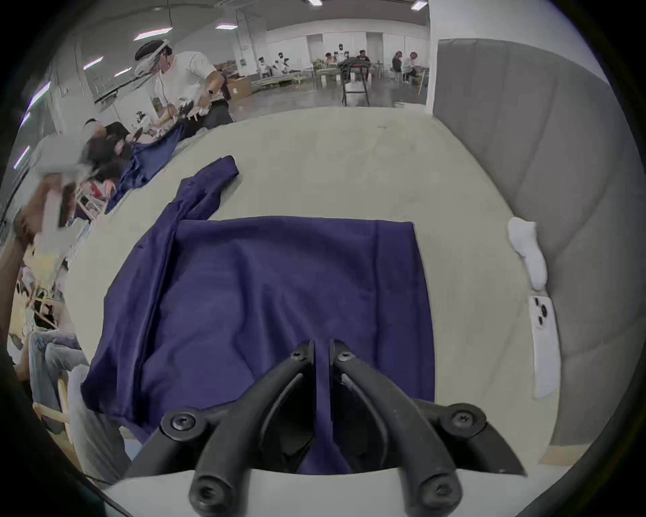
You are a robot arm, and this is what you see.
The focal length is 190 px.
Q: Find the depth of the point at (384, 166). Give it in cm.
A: roughly 35 centimeters
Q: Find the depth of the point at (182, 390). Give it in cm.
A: roughly 16 centimeters
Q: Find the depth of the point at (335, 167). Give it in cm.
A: roughly 36 centimeters
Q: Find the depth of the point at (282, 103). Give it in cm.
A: roughly 298 centimeters
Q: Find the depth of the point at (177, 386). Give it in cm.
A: roughly 17 centimeters
